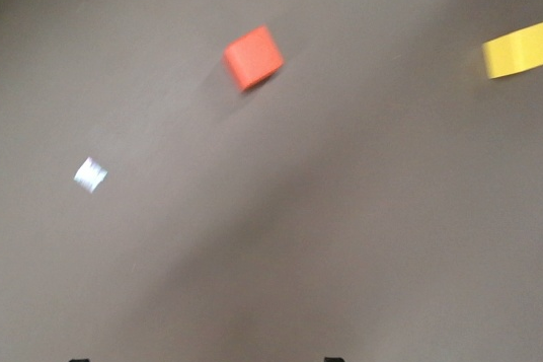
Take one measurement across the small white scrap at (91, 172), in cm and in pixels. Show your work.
Actual size: about 3.3 cm
Edge pixels: (82, 185), (98, 164)
Size in the image = sqrt((98 - 82)^2 + (185 - 164)^2) = 26 px
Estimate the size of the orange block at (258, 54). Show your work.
Actual size: about 6.1 cm
Edge pixels: (230, 71), (276, 45)
Size in the image = sqrt((276 - 230)^2 + (71 - 45)^2) = 53 px
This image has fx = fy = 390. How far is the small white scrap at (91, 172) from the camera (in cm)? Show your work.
Distance = focal length * actual size / size in the image = 390 * 3.3 / 26 = 49.5 cm
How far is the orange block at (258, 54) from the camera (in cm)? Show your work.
Distance = focal length * actual size / size in the image = 390 * 6.1 / 53 = 44.9 cm
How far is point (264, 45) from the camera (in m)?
0.453
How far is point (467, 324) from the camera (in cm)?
59.8
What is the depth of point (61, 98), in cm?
47.5
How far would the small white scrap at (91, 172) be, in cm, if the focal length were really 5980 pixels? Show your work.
Distance = focal length * actual size / size in the image = 5980 * 3.3 / 26 = 759.0 cm
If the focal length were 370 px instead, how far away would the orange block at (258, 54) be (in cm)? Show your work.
Distance = focal length * actual size / size in the image = 370 * 6.1 / 53 = 42.6 cm
